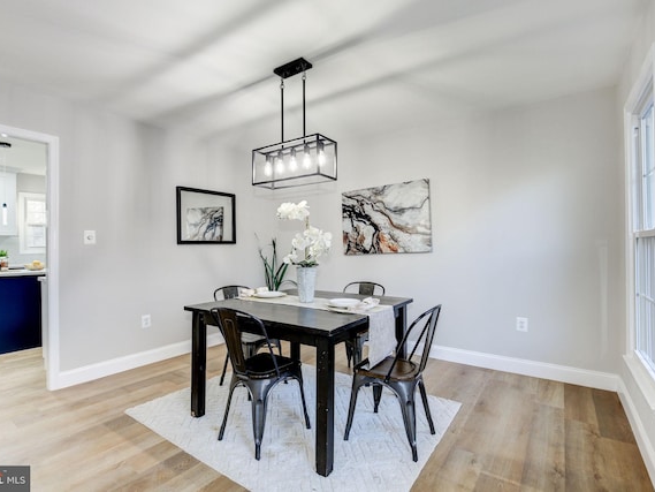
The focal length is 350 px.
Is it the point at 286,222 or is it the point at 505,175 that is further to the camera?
the point at 286,222

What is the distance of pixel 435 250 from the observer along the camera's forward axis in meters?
3.51

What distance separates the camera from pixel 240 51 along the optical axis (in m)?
2.15

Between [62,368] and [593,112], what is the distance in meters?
4.69

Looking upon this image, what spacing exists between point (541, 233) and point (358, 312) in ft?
6.11

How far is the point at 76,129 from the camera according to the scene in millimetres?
2928

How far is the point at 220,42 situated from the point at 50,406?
2.74m

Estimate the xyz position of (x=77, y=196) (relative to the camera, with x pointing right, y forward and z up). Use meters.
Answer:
(-2.12, 2.94, 0.42)

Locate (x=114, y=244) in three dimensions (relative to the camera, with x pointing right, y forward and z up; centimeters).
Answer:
(-196, 319, 1)

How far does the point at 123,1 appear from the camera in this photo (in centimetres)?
170

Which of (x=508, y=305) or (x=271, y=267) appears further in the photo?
(x=271, y=267)

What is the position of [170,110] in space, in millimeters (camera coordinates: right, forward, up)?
(-1387, 3083, 1202)

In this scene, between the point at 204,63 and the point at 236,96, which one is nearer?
the point at 204,63

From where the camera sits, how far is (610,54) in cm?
228

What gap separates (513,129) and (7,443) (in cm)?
424

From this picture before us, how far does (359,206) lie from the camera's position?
3948 millimetres

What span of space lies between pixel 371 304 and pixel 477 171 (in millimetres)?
1802

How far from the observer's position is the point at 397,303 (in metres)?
2.48

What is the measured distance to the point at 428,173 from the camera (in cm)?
354

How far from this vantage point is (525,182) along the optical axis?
3054 mm

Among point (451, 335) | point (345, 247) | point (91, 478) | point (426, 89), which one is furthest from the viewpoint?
point (345, 247)

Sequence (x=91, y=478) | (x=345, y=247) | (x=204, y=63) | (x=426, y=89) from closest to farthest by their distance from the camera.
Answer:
1. (x=91, y=478)
2. (x=204, y=63)
3. (x=426, y=89)
4. (x=345, y=247)

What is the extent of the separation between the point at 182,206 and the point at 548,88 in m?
3.48
